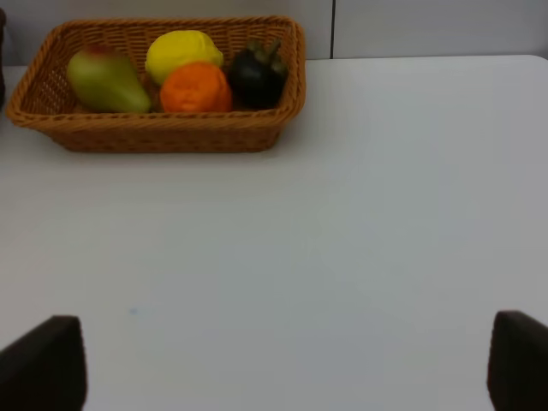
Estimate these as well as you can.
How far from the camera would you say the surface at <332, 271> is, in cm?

That's 43.9 cm.

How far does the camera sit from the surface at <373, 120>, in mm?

I'd estimate 579 mm.

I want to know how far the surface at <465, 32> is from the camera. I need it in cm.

Close to 63.6 cm.

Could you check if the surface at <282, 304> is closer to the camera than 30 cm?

no

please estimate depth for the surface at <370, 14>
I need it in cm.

I'd say 61.8 cm.

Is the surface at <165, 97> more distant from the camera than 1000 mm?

no

